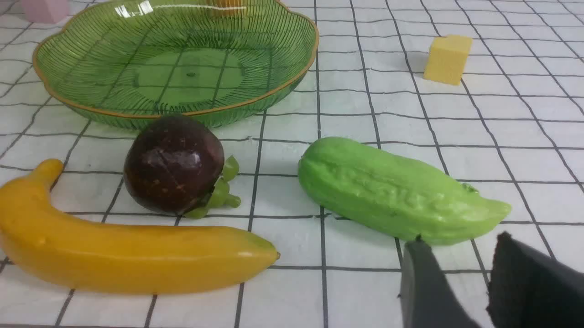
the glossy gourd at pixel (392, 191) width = 0.050 m
